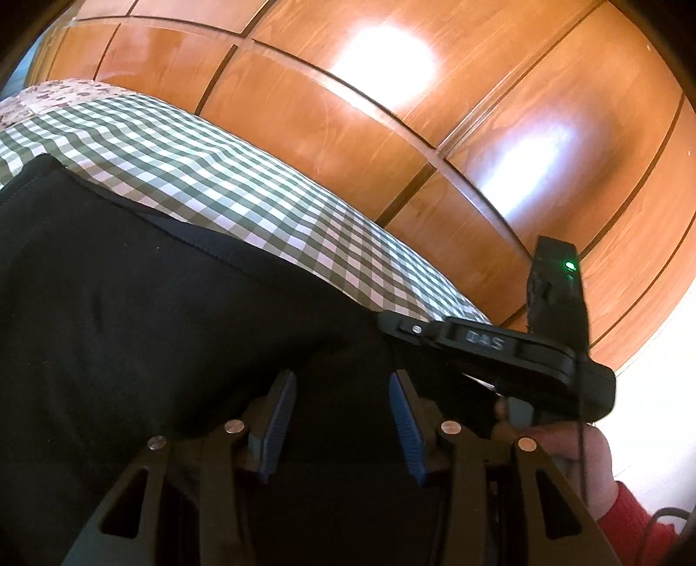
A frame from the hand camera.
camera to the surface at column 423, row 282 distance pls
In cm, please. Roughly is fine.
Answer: 35
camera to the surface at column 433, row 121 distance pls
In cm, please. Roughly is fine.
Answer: 31
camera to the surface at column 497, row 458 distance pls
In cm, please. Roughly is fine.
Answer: 6
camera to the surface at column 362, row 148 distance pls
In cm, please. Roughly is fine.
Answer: 35
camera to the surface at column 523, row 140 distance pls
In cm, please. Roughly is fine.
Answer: 29
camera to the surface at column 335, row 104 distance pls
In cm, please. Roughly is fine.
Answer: 31
